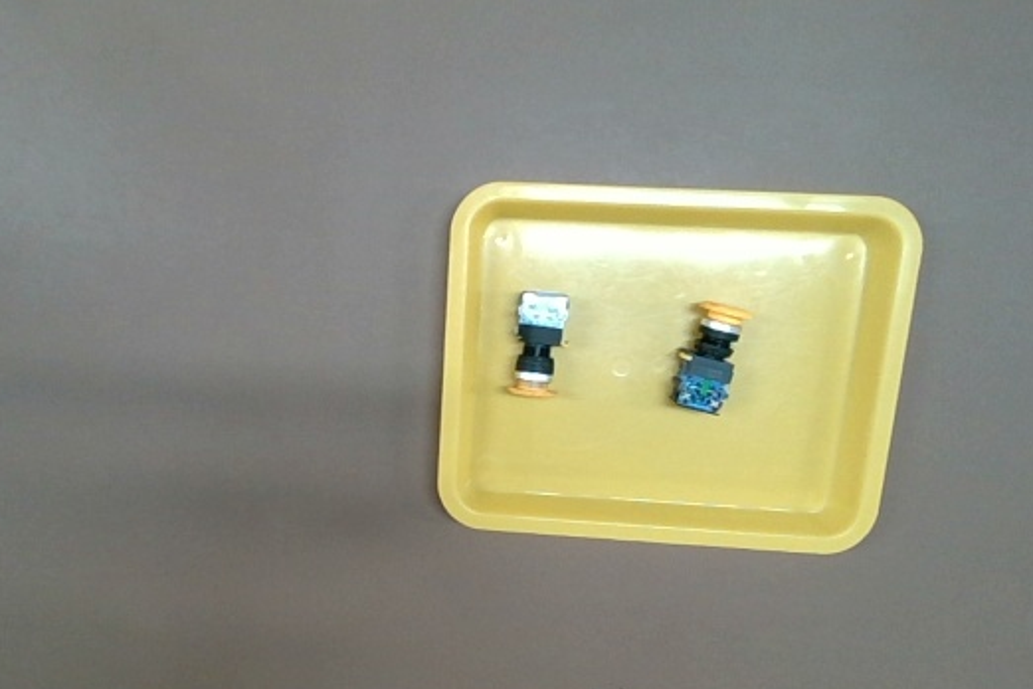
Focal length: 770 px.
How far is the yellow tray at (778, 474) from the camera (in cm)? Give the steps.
Physical size ≈ 33.0 cm
Edge pixels: (446, 353), (899, 377)
Apparent size = √((899 − 446)² + (377 − 353)²) = 454 px
Depth = focal length × physical size ÷ apparent size = 770 × 33.0 ÷ 454 = 56.0 cm
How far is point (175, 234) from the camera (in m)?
0.61
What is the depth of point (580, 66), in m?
0.56
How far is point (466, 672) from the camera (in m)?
0.66
